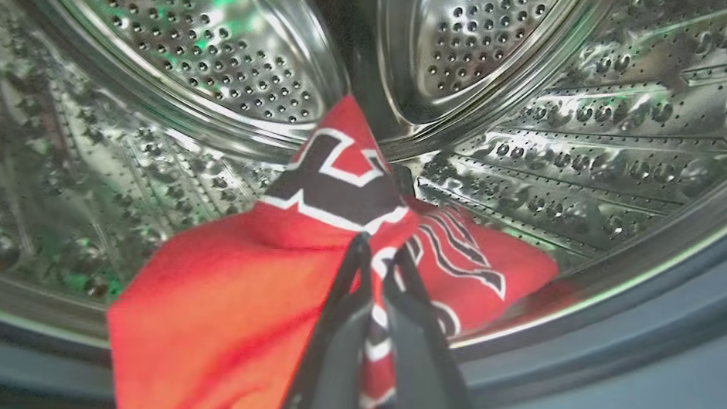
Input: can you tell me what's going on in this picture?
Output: a gripper is holding a piece of red fabric with black and white markings at the opening of a metal washer drum.
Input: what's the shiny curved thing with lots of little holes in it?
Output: a metal washing machine drum
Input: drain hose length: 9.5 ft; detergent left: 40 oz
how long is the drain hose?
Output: 9.5 ft
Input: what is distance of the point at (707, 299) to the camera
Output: 0.133 metres
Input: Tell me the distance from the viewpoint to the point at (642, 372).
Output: 0.139 metres
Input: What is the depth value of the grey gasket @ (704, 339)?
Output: 0.127 metres
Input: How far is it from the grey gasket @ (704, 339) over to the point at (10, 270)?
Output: 0.273 metres
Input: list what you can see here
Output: a red cloth with black and white print, dark gripper fingers, a perforated metal drum and a grey rim.
